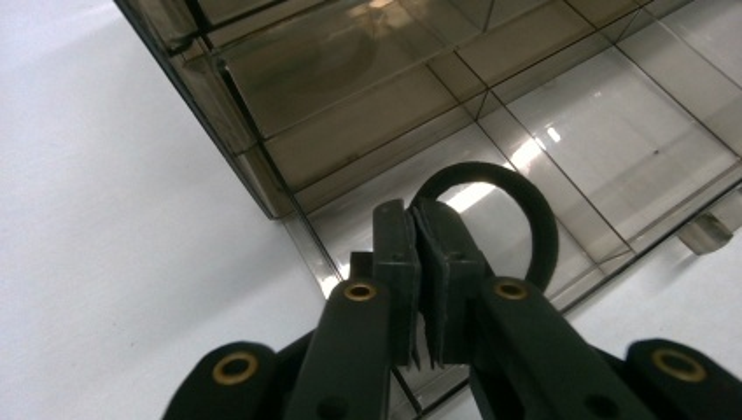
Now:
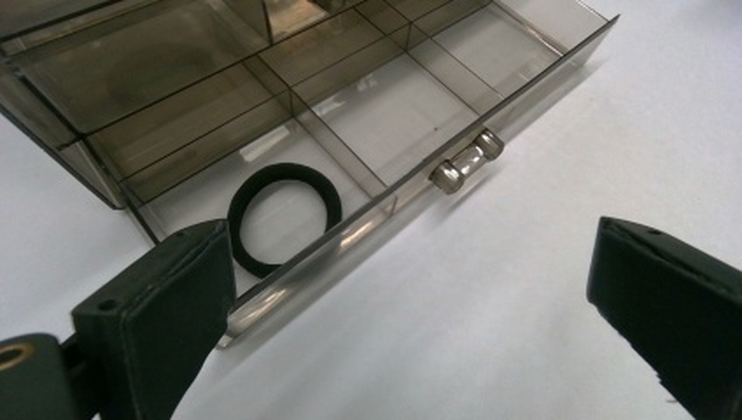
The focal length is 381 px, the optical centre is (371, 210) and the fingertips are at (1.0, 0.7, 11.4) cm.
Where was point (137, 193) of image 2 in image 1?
[299, 203]
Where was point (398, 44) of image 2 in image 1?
[608, 37]
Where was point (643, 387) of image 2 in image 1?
out of view
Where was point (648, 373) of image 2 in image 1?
out of view
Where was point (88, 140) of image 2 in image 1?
[266, 145]
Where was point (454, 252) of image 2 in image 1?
[689, 327]
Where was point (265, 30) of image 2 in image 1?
[484, 19]
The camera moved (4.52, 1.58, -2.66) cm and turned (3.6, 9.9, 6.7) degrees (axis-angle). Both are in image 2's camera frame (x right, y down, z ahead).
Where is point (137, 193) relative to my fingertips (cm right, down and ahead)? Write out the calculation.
In image 1: (299, 203)
Lens distortion: small
Corrected for the turn = (299, 203) rotated by (-3.6, -9.9, -6.7) degrees = (229, 240)
Disparity in x = 229 - 137 = 92 px
Pixels from centre = 229 - 371 = -142 px
Depth = (focal length × move right - pixels from centre × move ahead) / disparity = (381 × 4.52 - (-142) × (-2.66)) / 92 = (1722.12 - 377.72) / 92 = 1344.4 / 92 = 14.6 cm
Right of the camera = (x - centre x) × depth / focal length = (137 - 371) × 14.6 / 381 = -9.0 cm
Down from the camera = (y - centre y) × depth / focal length = (193 - 210) × 14.6 / 381 = -0.7 cm
From the fingertips = (right, down, depth) - fingertips = (-9.0, -0.7, 14.6) - (1.0, 0.7, 11.4) = (-10.0, -1.4, 3.2) cm
Would closing now pinch that exact spot? no
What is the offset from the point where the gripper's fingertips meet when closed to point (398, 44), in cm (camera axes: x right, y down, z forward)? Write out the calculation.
In image 1: (608, 37)
Lens distortion: small
Corrected for the turn = (608, 37) rotated by (-3.6, -9.9, -6.7) degrees = (503, 58)
Disparity in x = 503 - 398 = 105 px
Pixels from centre = 503 - 371 = 132 px
Depth = (focal length × move right - pixels from centre × move ahead) / disparity = (381 × 4.52 - 132 × (-2.66)) / 105 = (1722.12 - (-351.12)) / 105 = 2073.24 / 105 = 19.7 cm
Right of the camera = (x - centre x) × depth / focal length = (398 - 371) × 19.7 / 381 = 1.4 cm
Down from the camera = (y - centre y) × depth / focal length = (44 - 210) × 19.7 / 381 = -8.6 cm
From the fingertips = (right, down, depth) - fingertips = (1.4, -8.6, 19.7) - (1.0, 0.7, 11.4) = (0.4, -9.3, 8.3) cm
Would closing now pinch that exact spot? no
